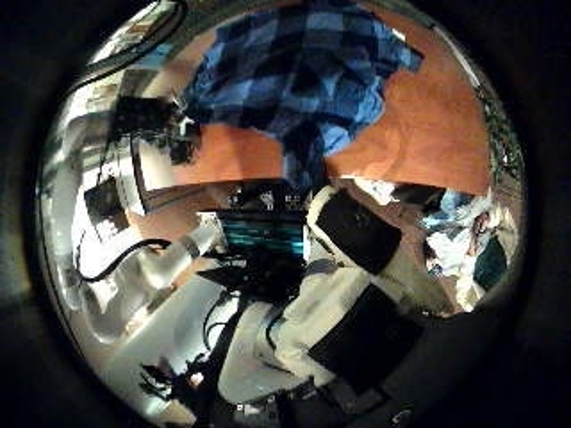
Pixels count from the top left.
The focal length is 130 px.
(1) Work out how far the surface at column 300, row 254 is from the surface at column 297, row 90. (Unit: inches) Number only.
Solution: 17.6
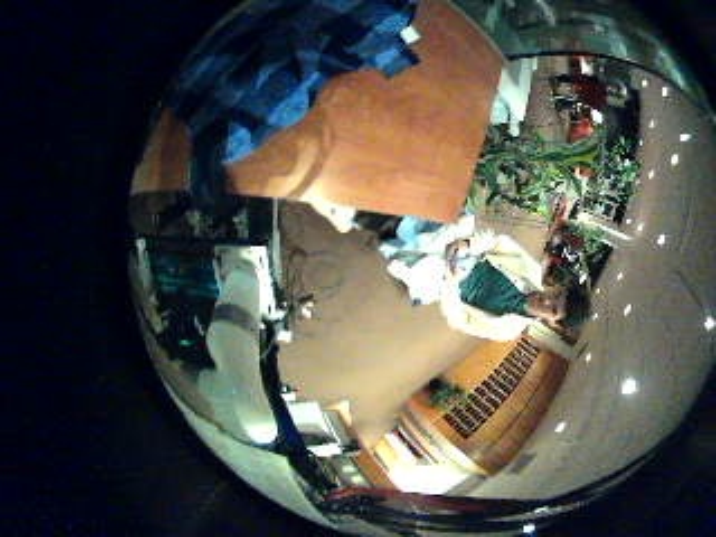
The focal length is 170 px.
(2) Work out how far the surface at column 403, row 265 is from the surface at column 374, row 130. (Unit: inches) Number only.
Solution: 16.6
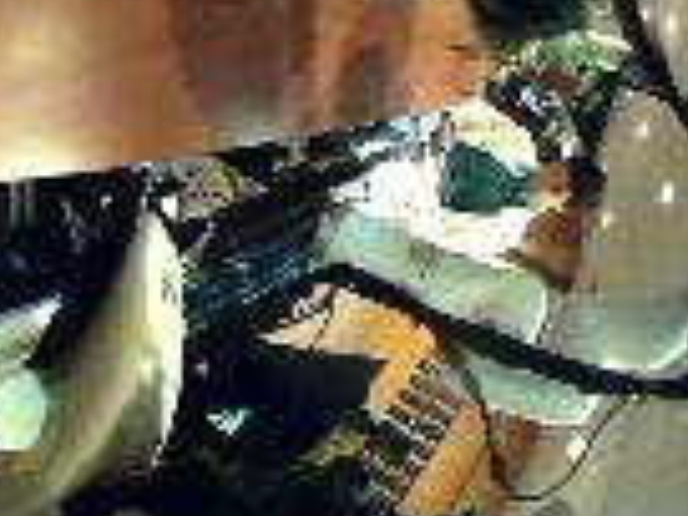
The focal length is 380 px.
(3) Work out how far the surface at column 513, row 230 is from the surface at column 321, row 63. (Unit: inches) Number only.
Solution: 51.0
